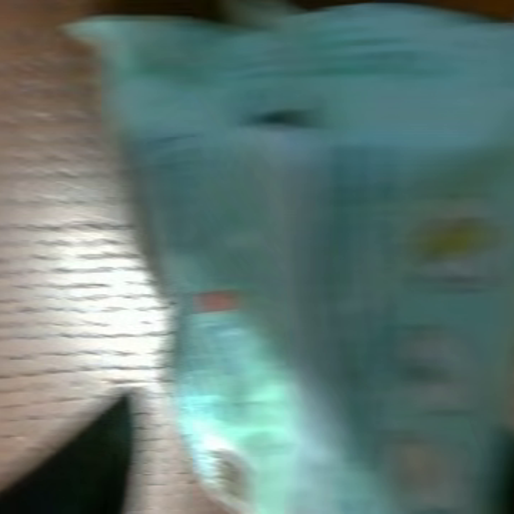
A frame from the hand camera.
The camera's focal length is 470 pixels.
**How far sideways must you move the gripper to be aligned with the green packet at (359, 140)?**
1.6 centimeters to the right.

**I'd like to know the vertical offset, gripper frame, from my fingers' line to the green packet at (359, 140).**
5.3 centimeters up.

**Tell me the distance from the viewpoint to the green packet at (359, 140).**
Around 9.4 centimeters.

